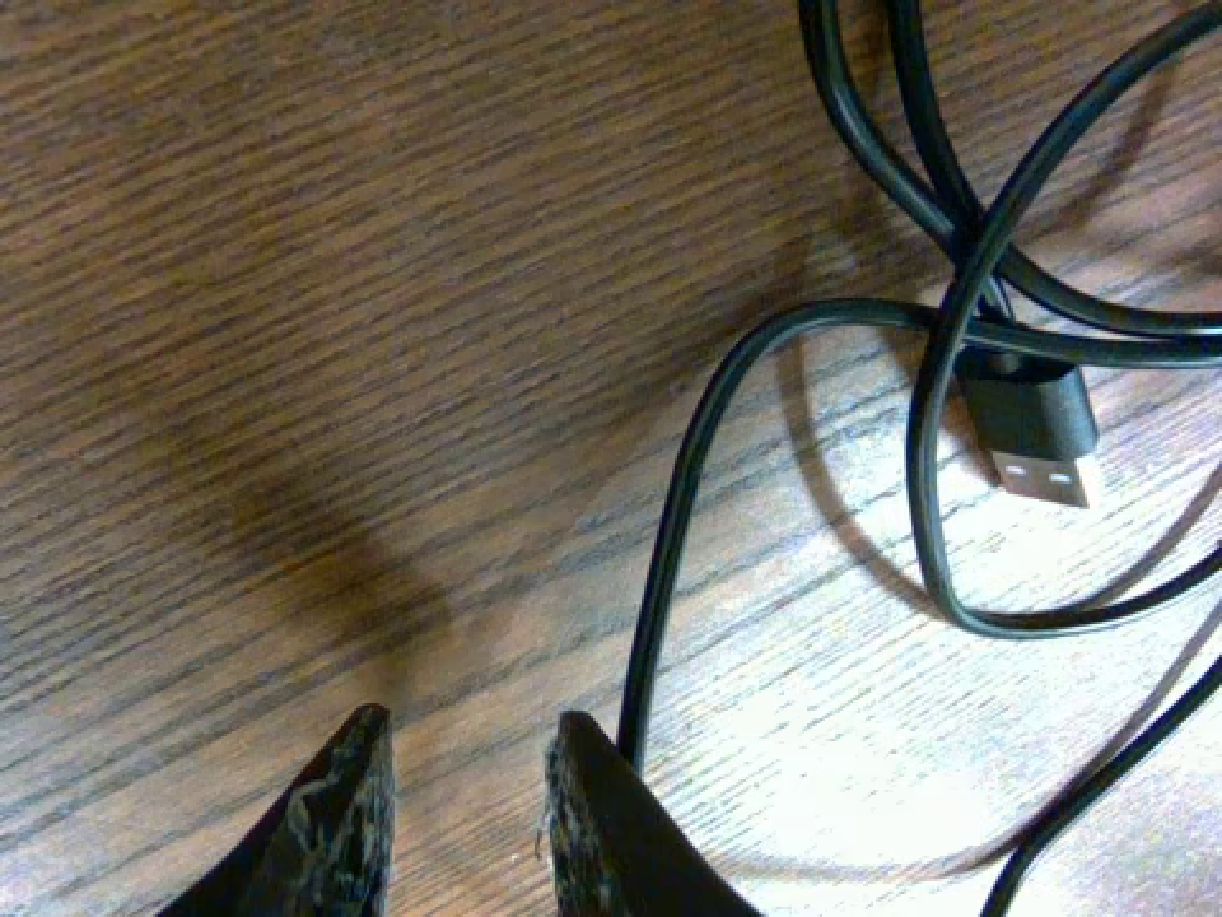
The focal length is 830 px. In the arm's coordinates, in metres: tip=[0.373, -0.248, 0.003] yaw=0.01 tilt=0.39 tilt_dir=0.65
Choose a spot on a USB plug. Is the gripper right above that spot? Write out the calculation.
USB plug: pixel (1022, 439)
Going straight down, the gripper lands at: (454, 700)
Offset right in the image ≈ 0.083 m
Offset up in the image ≈ 0.031 m
Image right, in the arm's axes = (cos(yaw), sin(yaw)) = (cos(0.01), sin(0.01)) = (1.000, 0.010)
Image up, in the arm's axes = (-sin(yaw), cos(yaw)) = (-0.010, 1.000)
Move = offset right · image right + offset up · image up = 0.083 · (1.000, 0.010) + 0.031 · (-0.010, 1.000) = (0.083, 0.032) m
Target = tip + move = (0.373, -0.248) + (0.083, 0.032) = (0.456, -0.216) m
Distance to move = √(0.083² + 0.032²) = 0.089 m
Lined up (within 0.02 m)? 0.089 ≥ 0.02, so no
